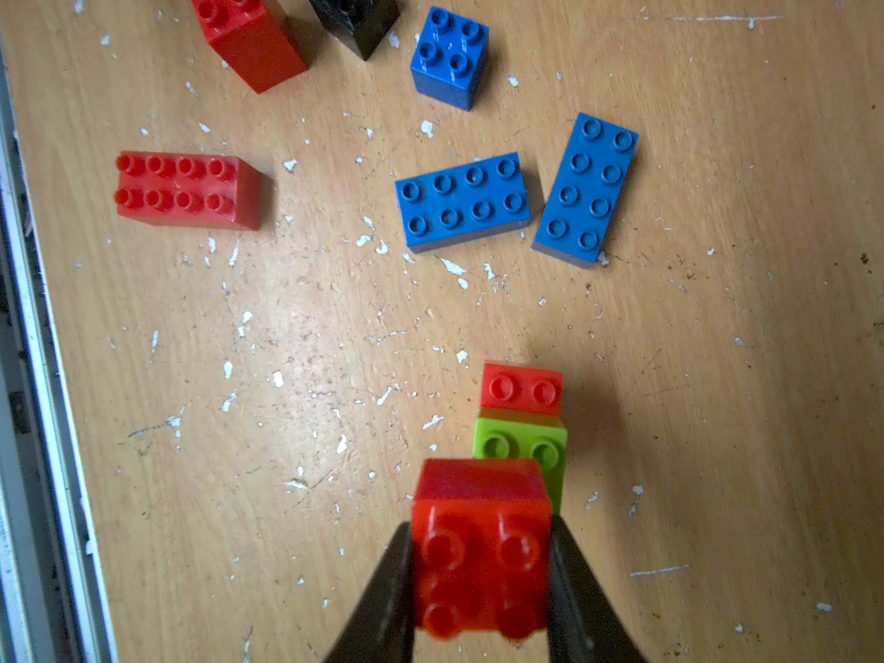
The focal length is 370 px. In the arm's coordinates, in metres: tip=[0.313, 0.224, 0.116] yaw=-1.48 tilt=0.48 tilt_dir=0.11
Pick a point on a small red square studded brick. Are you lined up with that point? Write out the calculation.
Small red square studded brick: pixel (479, 552)
Where the gripper would land: (469, 541)
Gap right in the picture ≈ 0.002 m
Gap up in the picture ≈ 0.005 m (measured parallel to the ground, though from here the point appears below the landing spot)
Picture right, in the arm's axes = (cos(yaw), sin(yaw)) = (cos(-1.48), sin(-1.48)) = (0.091, -0.996)
Picture up, in the arm's axes = (-sin(yaw), cos(yaw)) = (0.996, 0.091)
Move = gap right × picture right + gap up × picture up = 0.002 × (0.091, -0.996) + 0.005 × (0.996, 0.091) = (0.005, -0.002) m
New position = tip + move = (0.313, 0.224) + (0.005, -0.002) = (0.318, 0.222) m
Length of the move = √(0.005² + (-0.002)²) = 0.005 m
Lined up (within 0.02 m)? 0.005 < 0.02, so yes
